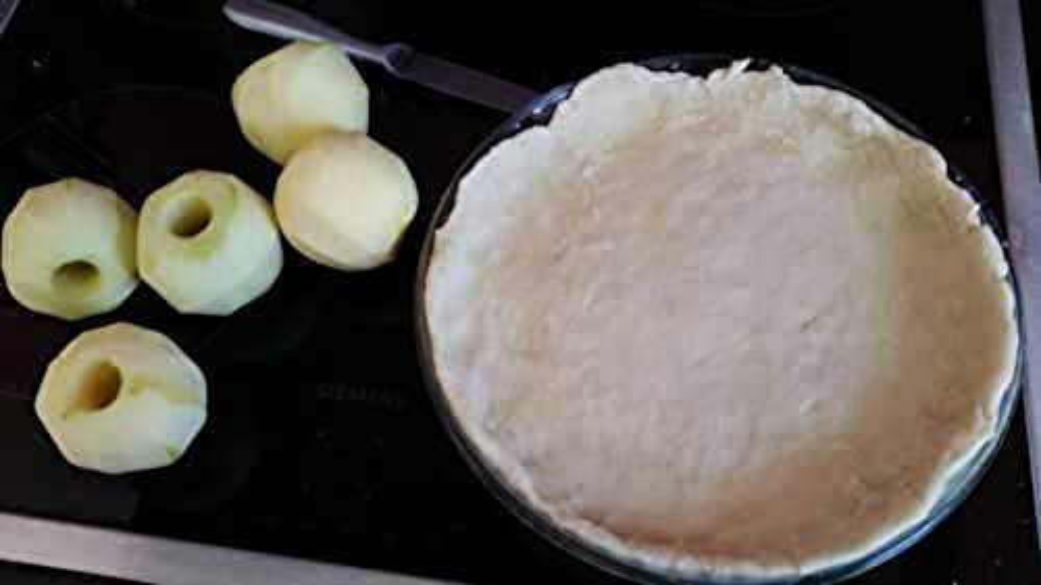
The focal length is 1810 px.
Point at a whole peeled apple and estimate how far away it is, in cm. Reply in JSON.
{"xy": [121, 400], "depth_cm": 77.0}
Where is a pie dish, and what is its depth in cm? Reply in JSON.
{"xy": [721, 321], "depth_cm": 80.1}
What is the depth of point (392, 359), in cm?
85.6
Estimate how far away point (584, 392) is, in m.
0.79
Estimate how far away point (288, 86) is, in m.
0.83
